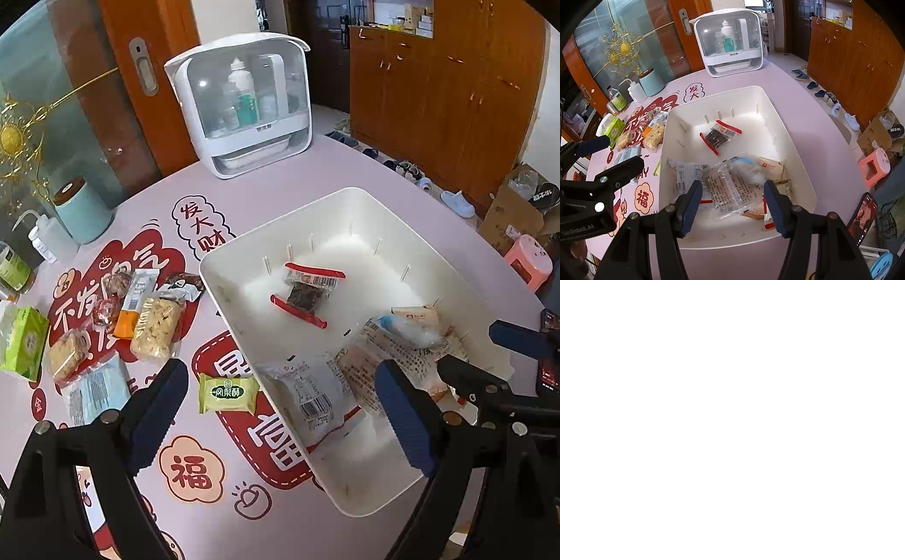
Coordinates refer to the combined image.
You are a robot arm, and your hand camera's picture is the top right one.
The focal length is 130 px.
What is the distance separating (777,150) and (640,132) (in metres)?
0.485

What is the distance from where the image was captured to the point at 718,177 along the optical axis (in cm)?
23.8

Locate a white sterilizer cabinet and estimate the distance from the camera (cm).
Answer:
[732, 41], 39.9 cm

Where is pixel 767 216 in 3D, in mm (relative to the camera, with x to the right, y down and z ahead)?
(58, 116, 196)

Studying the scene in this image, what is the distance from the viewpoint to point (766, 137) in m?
0.316

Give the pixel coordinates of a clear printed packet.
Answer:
[730, 189]

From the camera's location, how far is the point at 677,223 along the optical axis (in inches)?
2.61

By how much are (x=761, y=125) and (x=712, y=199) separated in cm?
22.3

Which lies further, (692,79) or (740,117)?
(692,79)

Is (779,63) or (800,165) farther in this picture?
(779,63)

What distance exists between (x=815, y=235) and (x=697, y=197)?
0.254m

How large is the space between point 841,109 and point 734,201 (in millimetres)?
1827

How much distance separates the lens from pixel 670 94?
0.518 meters

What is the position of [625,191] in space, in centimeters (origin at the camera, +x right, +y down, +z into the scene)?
(-33.9, 13.6, 29.7)

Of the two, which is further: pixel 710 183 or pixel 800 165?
pixel 710 183

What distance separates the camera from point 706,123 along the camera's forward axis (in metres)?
0.368

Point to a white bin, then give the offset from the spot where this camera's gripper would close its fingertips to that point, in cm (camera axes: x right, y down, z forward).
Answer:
(797, 155), offset (10.2, -2.5, 6.3)

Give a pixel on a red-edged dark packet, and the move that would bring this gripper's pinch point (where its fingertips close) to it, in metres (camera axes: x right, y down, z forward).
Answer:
[718, 135], offset (-0.036, -0.067, 0.195)

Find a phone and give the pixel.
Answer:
(862,217)

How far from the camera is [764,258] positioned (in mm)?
181

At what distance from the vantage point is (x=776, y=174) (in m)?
0.251

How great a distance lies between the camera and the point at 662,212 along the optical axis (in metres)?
0.070
